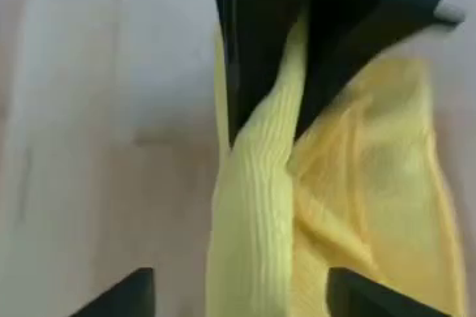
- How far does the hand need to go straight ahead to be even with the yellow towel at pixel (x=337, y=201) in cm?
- 6.1 centimetres
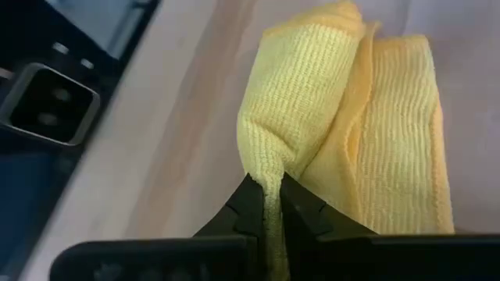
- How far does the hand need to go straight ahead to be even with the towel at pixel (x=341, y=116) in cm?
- 0.7 centimetres
